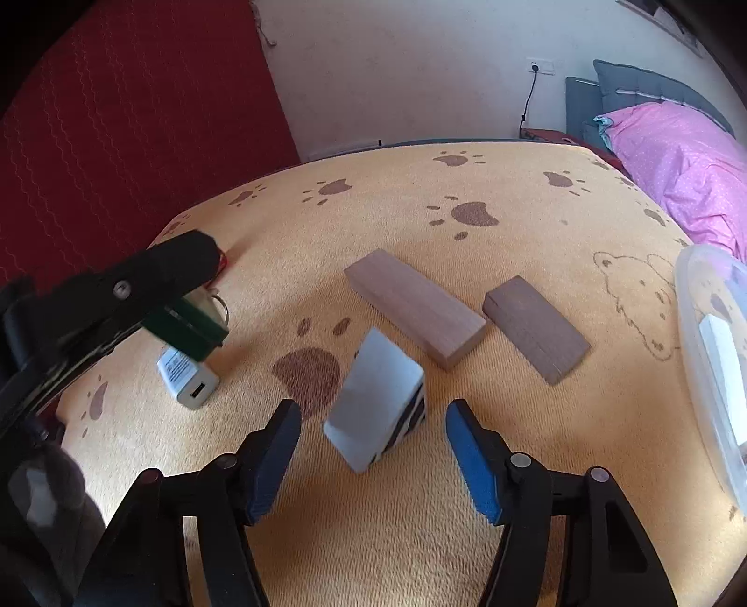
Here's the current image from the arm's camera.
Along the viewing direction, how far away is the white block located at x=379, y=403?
4.3 inches

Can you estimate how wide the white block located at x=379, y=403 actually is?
1.3 inches

